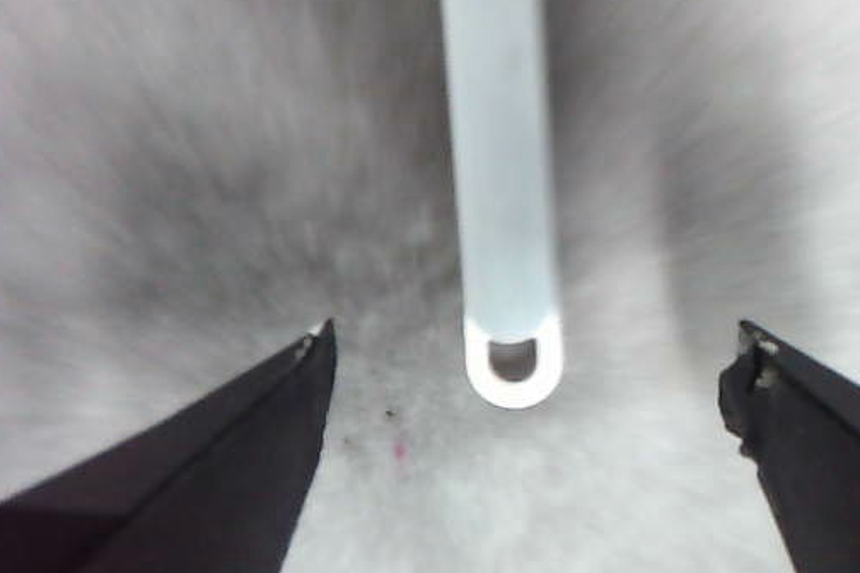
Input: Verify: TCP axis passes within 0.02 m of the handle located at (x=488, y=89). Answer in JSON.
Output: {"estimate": false}
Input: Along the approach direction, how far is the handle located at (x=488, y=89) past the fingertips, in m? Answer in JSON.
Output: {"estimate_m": 0.047}
